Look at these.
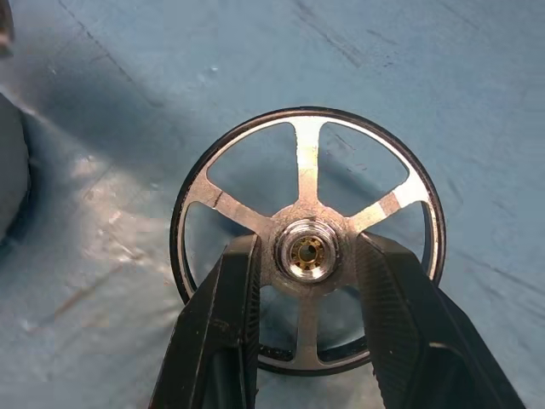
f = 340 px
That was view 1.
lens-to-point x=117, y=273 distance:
0.124 meters
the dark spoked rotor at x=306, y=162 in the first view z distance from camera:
0.098 meters
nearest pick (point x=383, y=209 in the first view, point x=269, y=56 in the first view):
point x=383, y=209 in the first view
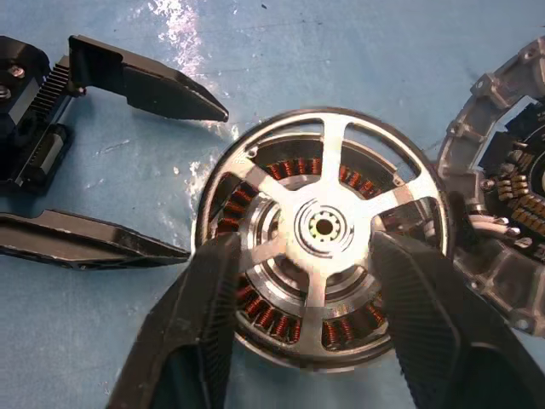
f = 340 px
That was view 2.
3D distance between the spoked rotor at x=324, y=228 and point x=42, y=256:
0.096 meters
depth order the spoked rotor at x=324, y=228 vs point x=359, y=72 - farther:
point x=359, y=72
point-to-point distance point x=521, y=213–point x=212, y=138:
0.137 meters
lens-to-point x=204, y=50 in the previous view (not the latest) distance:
0.157 meters
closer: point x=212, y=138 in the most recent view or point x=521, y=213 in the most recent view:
point x=521, y=213 in the most recent view
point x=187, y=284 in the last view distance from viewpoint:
0.074 meters
